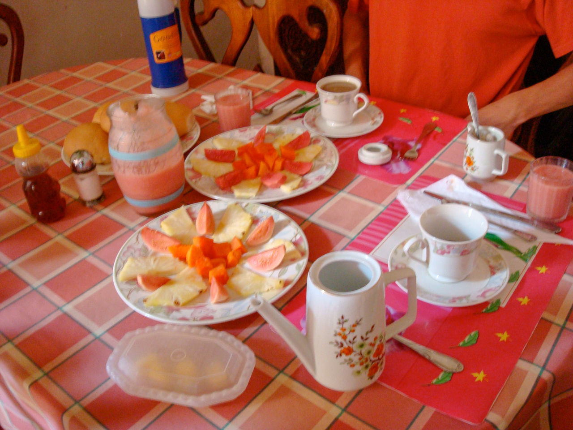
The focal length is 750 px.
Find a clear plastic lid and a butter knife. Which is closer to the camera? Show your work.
Clear plastic lid: pixel (181, 365), depth ≈ 90.3 cm
Butter knife: pixel (500, 214), depth ≈ 108.7 cm
Comparison: 90.3 < 108.7
Answer: clear plastic lid
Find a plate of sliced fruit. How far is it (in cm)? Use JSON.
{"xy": [209, 262], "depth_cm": 102.4}
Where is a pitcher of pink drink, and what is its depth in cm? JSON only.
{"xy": [145, 155], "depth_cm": 111.4}
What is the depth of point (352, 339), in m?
0.832
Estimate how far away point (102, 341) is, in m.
0.959
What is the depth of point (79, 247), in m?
1.124
